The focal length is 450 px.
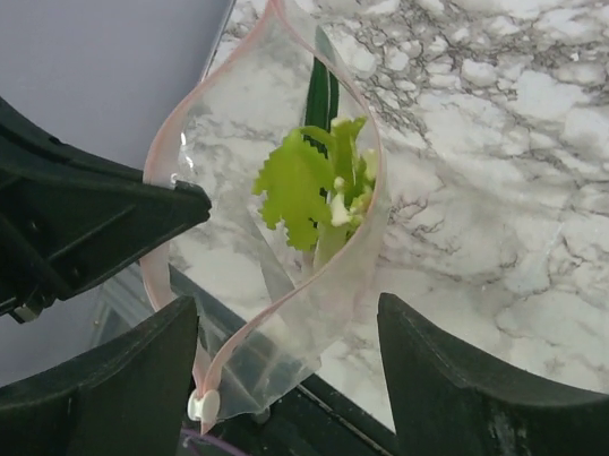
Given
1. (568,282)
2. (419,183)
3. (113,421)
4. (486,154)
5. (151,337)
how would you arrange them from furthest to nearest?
(419,183), (486,154), (568,282), (151,337), (113,421)

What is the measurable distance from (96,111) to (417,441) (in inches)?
25.68

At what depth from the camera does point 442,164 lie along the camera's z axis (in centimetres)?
45.8

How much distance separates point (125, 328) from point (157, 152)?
0.564m

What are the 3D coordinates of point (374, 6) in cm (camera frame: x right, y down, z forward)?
(8.1, -25.9, 52.7)

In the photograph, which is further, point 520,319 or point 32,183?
point 520,319

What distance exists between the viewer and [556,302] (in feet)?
1.264

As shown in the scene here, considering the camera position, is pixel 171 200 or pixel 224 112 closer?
pixel 171 200

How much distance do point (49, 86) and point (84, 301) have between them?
348 millimetres

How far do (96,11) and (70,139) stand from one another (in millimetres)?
169

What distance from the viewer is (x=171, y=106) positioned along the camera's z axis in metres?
0.708

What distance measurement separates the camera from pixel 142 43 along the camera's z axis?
2.081ft

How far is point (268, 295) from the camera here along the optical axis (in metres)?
0.558

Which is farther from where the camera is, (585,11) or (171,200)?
(585,11)

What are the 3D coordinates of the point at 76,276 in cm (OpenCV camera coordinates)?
(-11.6, 2.5, 22.3)

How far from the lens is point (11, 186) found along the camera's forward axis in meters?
0.199

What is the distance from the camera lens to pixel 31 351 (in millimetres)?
691

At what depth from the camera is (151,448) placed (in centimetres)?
9.4

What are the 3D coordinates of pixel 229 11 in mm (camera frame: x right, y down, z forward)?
(-112, -322, 672)

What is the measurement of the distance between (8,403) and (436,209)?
17.02 inches

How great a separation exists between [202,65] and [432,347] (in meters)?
0.713

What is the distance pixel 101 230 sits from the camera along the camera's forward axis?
220 millimetres

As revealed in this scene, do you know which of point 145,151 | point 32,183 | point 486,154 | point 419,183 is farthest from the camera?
point 145,151
